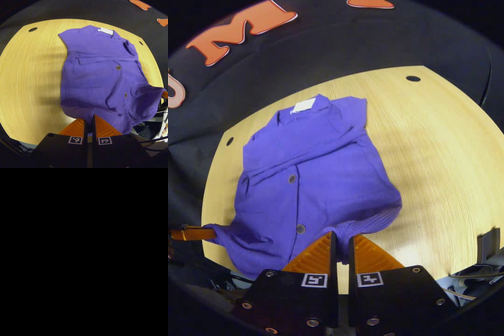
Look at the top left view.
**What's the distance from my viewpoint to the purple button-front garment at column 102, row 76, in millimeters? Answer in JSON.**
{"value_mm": 294}

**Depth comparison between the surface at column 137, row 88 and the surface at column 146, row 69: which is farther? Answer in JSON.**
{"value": "surface at column 146, row 69"}

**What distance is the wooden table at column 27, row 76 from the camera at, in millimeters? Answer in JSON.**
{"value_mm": 251}

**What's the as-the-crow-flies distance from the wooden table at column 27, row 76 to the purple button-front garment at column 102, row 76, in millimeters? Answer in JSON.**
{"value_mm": 305}

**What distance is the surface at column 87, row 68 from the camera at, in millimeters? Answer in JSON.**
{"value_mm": 296}

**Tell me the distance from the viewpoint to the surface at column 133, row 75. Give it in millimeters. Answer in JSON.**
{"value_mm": 331}

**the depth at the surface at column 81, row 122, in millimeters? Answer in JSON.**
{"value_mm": 110}

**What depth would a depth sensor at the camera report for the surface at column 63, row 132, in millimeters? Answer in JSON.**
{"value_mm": 83}

